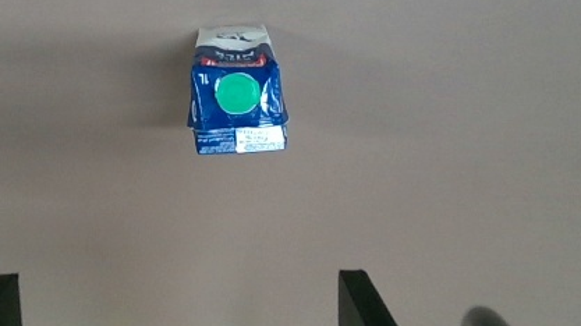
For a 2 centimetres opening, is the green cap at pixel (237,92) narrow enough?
No.
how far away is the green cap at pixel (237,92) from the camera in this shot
41.8 centimetres.
